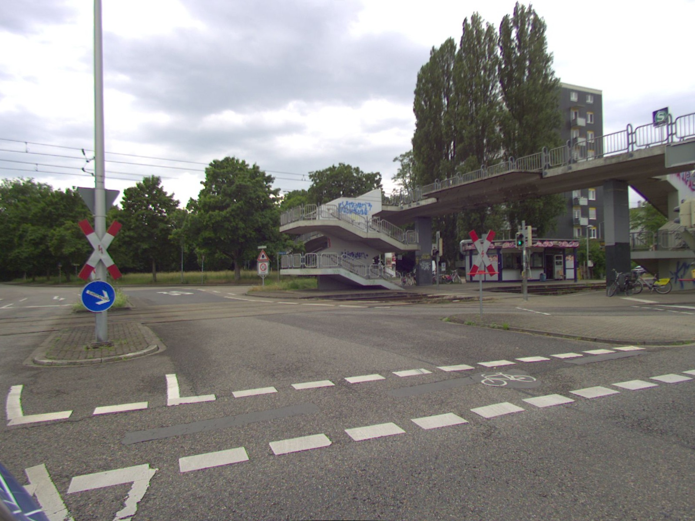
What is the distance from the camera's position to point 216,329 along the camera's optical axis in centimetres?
1137

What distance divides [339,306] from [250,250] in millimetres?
29940

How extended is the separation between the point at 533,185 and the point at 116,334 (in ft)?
67.5

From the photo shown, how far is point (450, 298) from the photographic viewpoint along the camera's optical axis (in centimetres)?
2354

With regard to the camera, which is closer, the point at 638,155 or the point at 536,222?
the point at 638,155

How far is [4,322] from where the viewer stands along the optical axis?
15057mm

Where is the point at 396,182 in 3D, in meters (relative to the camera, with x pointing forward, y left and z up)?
(78.68, -8.94, 13.86)

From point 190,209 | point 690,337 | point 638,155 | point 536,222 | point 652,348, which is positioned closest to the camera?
point 652,348

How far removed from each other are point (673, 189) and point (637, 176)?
4.65 metres

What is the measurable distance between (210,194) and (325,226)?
2562 centimetres

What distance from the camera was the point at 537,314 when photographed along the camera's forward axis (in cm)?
1269

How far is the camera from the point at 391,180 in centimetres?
7872

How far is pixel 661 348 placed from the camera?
7.33 metres

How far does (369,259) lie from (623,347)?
23.0m

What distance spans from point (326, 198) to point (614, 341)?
49.4 metres

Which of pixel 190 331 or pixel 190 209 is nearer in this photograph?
pixel 190 331

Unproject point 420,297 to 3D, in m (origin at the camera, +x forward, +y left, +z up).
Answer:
(24.65, -4.13, -2.02)

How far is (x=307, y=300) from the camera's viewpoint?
74.7 feet

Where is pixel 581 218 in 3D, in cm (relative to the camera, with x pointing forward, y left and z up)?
(6464, -3468, 607)

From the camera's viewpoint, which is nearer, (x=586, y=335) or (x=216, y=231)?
(x=586, y=335)

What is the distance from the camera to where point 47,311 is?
741 inches

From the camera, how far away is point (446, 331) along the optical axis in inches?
389

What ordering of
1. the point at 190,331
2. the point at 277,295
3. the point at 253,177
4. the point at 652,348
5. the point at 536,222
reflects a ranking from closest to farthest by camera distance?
the point at 652,348
the point at 190,331
the point at 277,295
the point at 253,177
the point at 536,222
